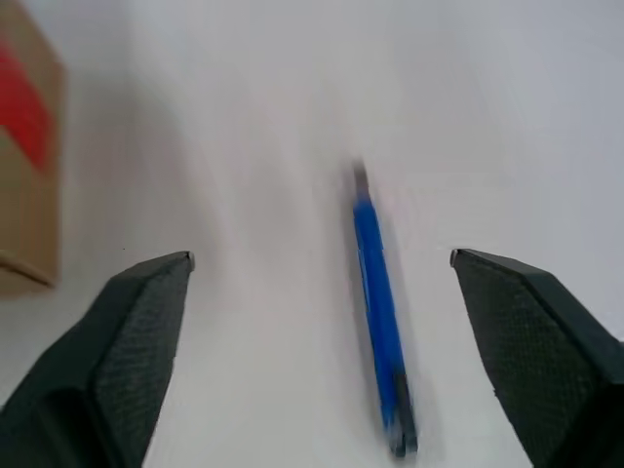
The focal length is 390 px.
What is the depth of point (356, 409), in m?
0.172
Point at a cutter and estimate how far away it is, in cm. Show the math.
Pixel: (380, 316)
Edge pixels: (366, 313), (394, 309)
Span in the image = sqrt((394 - 366)^2 + (313 - 309)^2) = 28 px
Physical span: about 1.3 cm
Depth = focal length * physical span / span in the image = 390 * 1.3 / 28 = 18.1 cm
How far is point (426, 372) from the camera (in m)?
0.176
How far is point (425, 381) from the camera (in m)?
0.174
